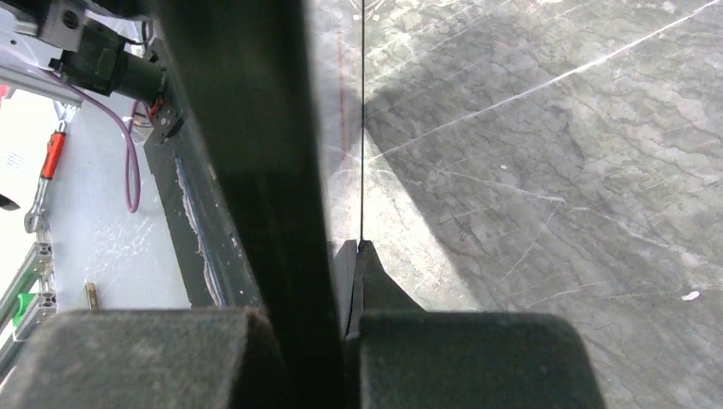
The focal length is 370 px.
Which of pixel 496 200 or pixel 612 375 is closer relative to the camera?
pixel 612 375

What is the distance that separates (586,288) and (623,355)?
0.135 feet

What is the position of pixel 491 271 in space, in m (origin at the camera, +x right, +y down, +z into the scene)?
(0.088, 0.049, 0.263)

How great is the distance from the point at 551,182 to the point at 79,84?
0.562 m

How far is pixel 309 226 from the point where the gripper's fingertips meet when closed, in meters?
0.101

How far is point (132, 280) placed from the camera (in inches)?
21.52

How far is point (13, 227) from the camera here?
36.78 inches

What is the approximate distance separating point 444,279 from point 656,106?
0.176 metres

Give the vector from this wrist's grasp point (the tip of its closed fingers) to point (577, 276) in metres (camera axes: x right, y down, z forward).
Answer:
(0.139, 0.028, 0.084)

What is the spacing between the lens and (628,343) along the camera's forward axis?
0.700 feet

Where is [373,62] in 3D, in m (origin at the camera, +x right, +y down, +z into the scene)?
(0.005, -0.135, 0.354)

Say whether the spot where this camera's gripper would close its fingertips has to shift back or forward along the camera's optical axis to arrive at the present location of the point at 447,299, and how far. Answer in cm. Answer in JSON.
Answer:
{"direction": "forward", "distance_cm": 12.9}

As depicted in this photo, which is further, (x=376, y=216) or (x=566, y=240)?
(x=376, y=216)

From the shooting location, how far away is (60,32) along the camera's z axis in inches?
5.10

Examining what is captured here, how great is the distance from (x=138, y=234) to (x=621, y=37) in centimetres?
62.4

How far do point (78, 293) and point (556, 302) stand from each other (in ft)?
2.495

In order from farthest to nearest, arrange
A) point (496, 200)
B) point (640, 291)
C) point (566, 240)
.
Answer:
1. point (496, 200)
2. point (566, 240)
3. point (640, 291)

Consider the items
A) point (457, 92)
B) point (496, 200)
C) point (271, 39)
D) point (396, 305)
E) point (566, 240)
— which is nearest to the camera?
point (271, 39)

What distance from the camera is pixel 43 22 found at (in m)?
0.127

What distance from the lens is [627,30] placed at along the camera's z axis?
0.785 ft

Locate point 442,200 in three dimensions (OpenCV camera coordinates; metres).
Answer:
(0.058, -0.002, 0.293)

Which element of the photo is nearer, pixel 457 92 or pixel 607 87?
pixel 607 87

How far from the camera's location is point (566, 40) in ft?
0.852

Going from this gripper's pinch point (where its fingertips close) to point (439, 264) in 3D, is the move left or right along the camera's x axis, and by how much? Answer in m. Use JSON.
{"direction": "right", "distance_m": 0.061}

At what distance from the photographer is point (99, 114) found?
725 millimetres

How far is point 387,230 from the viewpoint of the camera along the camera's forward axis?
0.316m

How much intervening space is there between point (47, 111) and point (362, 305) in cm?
113.7
